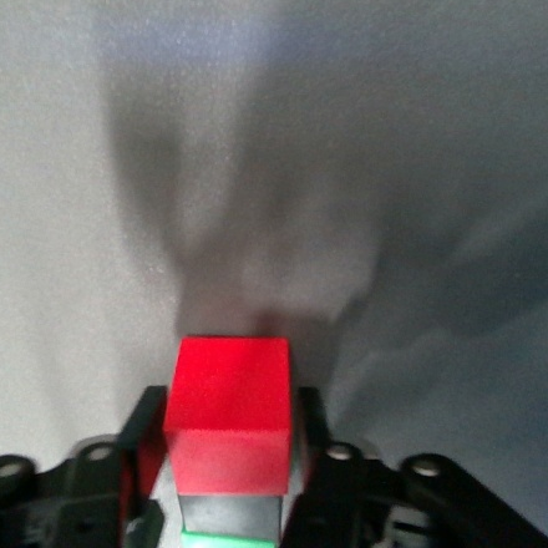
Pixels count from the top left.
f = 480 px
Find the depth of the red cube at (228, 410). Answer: 135 millimeters.
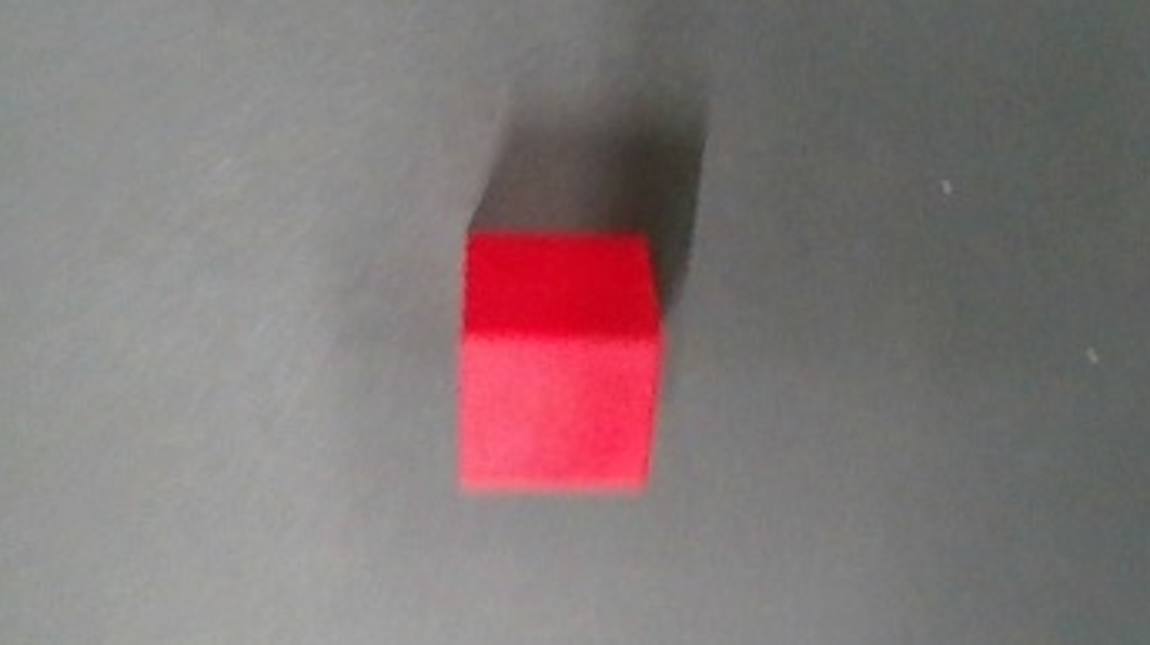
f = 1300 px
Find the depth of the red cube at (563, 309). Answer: 238 millimeters.
